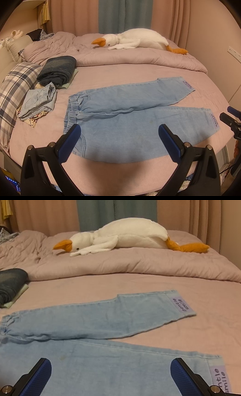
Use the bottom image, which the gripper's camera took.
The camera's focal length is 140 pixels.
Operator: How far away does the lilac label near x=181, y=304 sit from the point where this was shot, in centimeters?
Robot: That's 44.1 centimeters.
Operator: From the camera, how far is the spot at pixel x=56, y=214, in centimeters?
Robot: The spot at pixel x=56, y=214 sits about 118.9 centimeters away.
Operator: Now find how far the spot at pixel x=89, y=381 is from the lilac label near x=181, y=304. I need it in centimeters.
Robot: My estimate is 36.1 centimeters.
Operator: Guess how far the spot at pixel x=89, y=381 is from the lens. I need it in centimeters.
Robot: Looks like 24.3 centimeters.
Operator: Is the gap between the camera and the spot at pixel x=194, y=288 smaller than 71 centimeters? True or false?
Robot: True.
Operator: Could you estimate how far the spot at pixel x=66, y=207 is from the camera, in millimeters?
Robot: Around 1157 millimeters.
